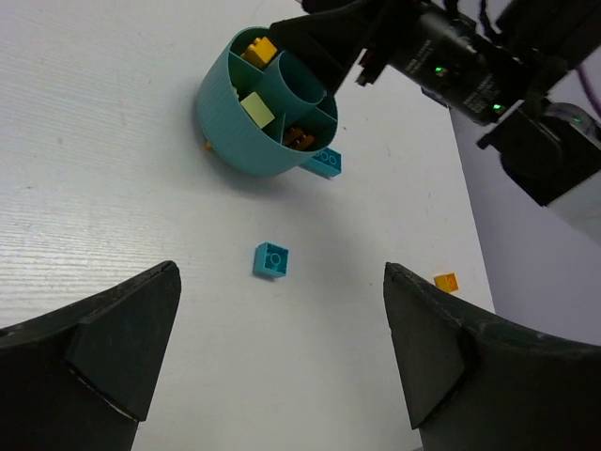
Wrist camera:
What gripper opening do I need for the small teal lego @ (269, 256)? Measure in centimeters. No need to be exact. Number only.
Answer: 4
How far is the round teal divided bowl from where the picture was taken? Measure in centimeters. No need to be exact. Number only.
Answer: 37
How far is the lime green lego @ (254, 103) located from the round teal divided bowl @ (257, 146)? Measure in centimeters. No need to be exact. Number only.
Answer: 4
